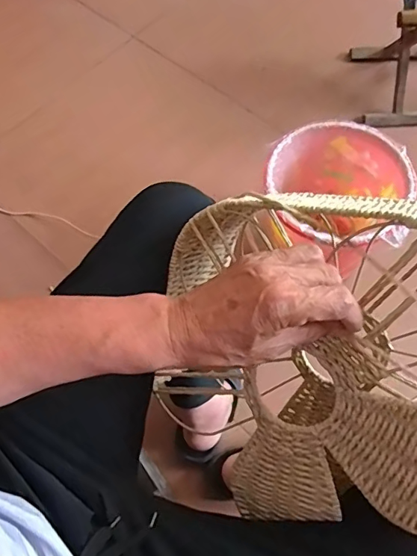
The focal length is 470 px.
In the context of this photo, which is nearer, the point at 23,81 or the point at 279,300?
the point at 279,300

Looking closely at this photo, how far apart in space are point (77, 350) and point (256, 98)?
1.047 m

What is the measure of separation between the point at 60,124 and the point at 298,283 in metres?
1.020

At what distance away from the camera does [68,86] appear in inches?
47.13

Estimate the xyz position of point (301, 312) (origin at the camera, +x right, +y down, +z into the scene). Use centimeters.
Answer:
(6.5, 2.3, 32.4)

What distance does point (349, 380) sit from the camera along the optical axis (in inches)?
15.45

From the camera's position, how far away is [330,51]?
1211mm

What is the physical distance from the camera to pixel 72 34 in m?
1.233

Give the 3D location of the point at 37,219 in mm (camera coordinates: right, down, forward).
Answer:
(-380, -132, 1042)

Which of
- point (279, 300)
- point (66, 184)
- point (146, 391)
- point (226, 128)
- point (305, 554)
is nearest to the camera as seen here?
point (279, 300)

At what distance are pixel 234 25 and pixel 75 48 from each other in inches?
16.83

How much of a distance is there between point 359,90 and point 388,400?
3.376 feet

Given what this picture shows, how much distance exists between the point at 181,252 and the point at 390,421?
244 millimetres

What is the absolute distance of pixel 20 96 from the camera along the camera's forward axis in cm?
117.8

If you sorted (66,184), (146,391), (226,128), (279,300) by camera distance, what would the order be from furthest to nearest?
(226,128)
(66,184)
(146,391)
(279,300)

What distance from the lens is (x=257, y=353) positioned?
1.137ft

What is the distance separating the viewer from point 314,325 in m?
0.362

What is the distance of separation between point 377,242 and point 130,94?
793 mm

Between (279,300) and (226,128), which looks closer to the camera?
(279,300)

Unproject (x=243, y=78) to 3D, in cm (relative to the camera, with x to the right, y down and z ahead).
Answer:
(9.2, -53.0, 122.7)

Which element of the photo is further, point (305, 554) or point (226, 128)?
point (226, 128)

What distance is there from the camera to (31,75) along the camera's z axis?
1.182 m

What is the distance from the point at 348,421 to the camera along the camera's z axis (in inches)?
15.75
